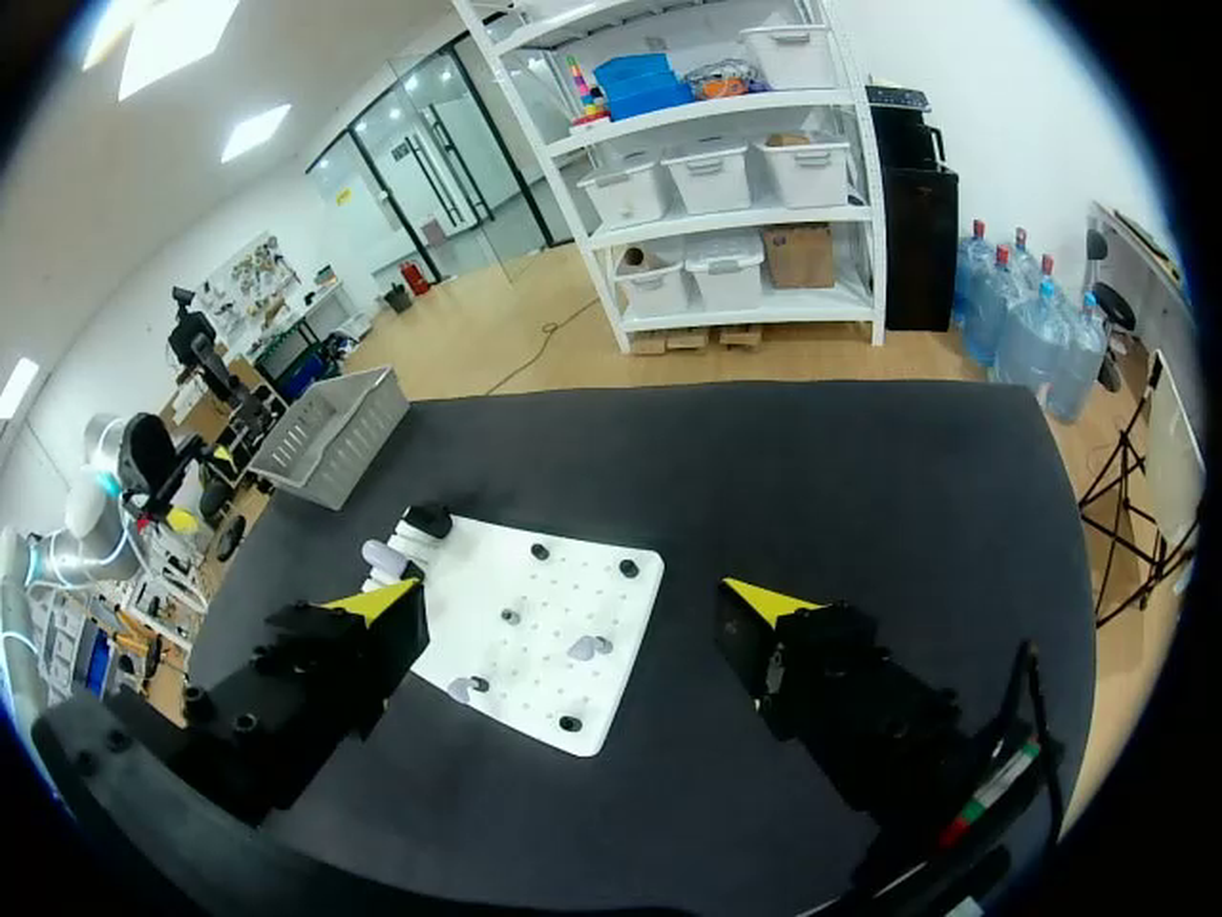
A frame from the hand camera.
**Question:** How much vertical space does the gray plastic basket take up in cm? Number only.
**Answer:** 7.9

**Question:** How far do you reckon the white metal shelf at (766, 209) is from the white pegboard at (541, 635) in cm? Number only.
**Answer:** 140.6

